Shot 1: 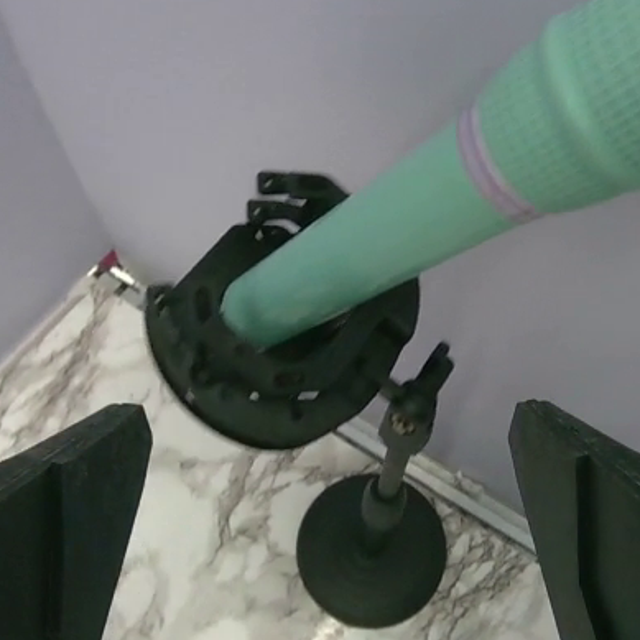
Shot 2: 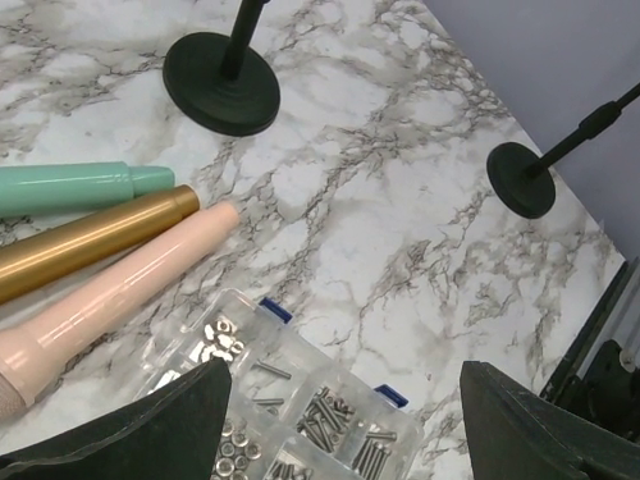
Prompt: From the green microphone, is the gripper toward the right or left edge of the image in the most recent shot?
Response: Right

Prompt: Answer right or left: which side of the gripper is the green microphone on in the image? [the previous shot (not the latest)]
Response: Right

